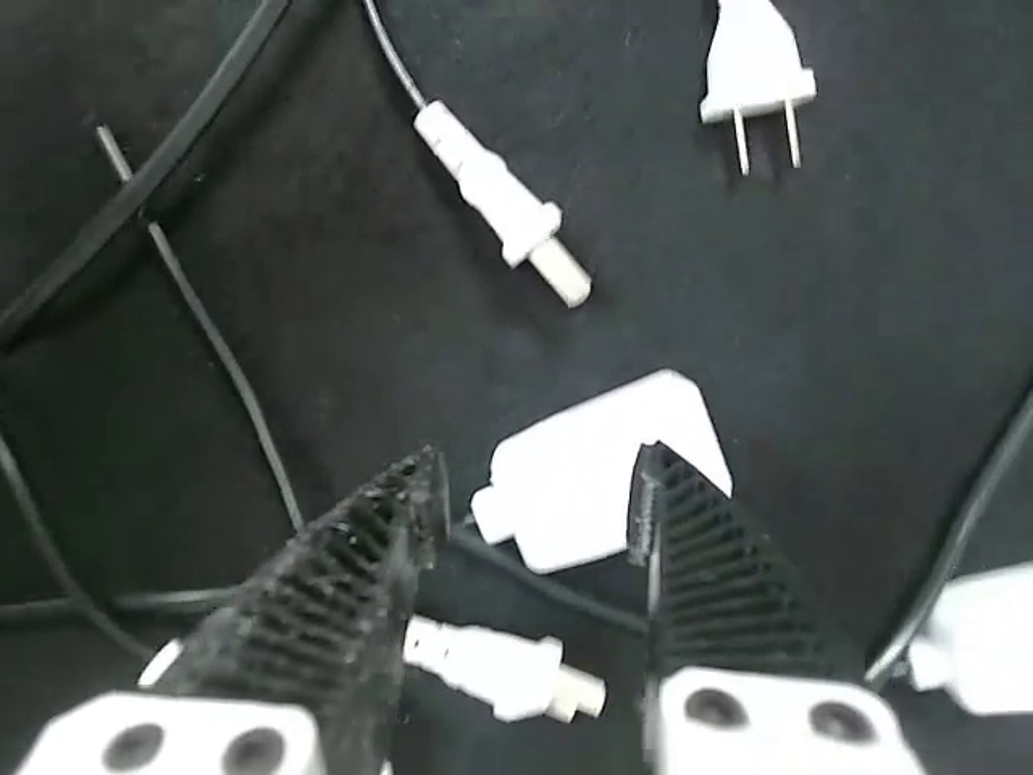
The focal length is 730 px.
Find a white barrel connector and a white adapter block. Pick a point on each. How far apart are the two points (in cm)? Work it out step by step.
White barrel connector: pixel (493, 201), depth ≈ 15.8 cm
White adapter block: pixel (598, 472), depth ≈ 16.2 cm
Difference across the image ≈ 6.3 cm
Depth difference = 16.2 − 15.8 = 0.4 cm
Distance = √(difference across the image² + depth difference²) = √(6.3² + 0.4²) = 6.3 cm
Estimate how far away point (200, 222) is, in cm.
16.8
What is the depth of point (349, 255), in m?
0.172
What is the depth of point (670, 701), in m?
0.076
